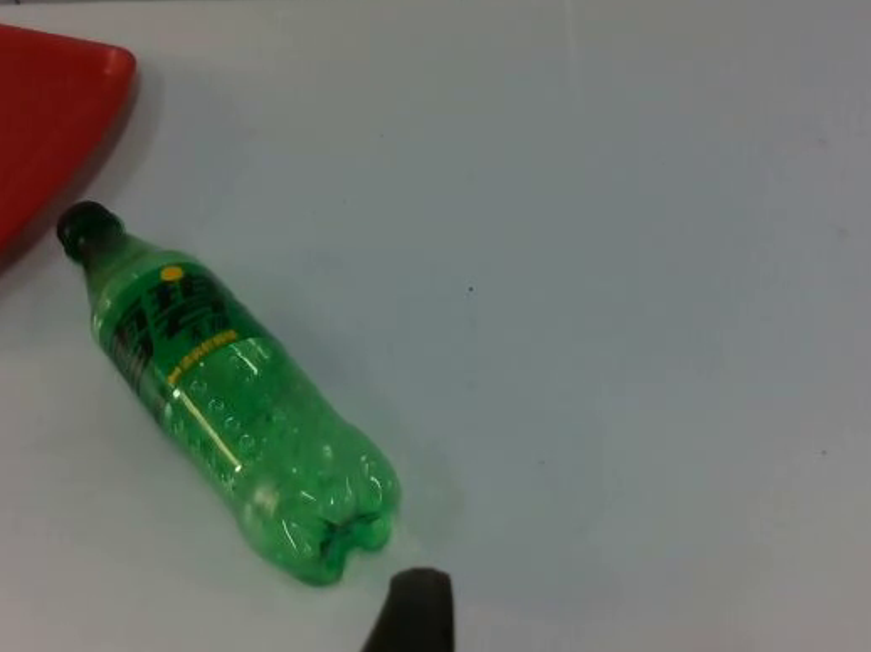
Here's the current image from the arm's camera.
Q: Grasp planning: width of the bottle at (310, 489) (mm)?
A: 60 millimeters
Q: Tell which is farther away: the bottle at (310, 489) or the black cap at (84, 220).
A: The black cap lies farther out.
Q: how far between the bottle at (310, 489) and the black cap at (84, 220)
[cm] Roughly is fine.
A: Roughly 21 centimeters.
